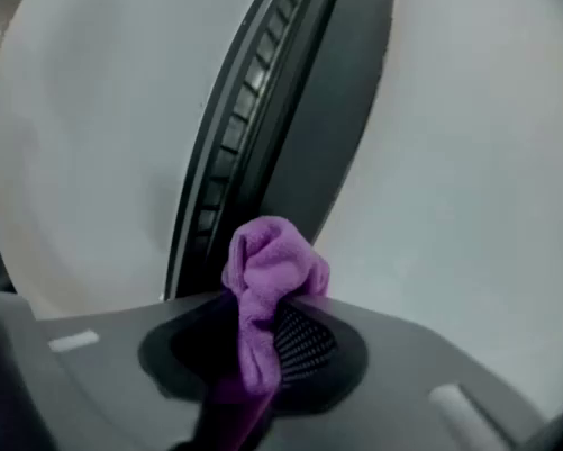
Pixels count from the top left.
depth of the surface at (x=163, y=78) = 0.10 m
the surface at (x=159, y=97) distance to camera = 0.11 m
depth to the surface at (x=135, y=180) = 0.14 m
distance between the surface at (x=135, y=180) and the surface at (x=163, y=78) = 0.11 m
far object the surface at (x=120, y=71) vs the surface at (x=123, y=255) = The surface at (x=123, y=255)
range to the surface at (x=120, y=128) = 0.11 m
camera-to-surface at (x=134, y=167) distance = 0.13 m
